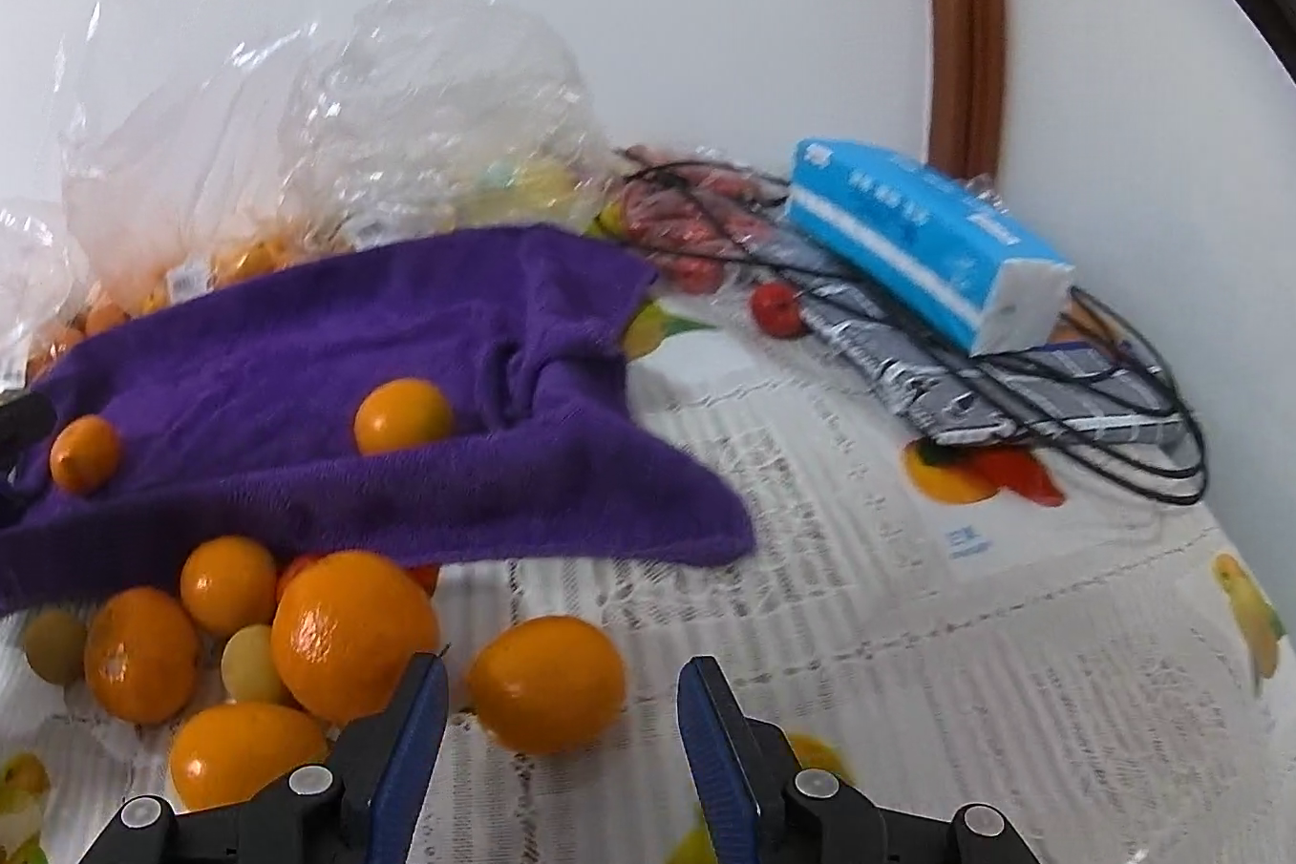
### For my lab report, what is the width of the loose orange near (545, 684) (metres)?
Probably around 0.03 m.

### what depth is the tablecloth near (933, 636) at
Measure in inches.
6 in, roughly.

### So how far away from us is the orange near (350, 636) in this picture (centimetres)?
Around 13 cm.

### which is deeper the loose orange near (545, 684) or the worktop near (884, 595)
The worktop is the more distant one.

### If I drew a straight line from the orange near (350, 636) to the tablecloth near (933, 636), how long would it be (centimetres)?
Looks like 16 cm.

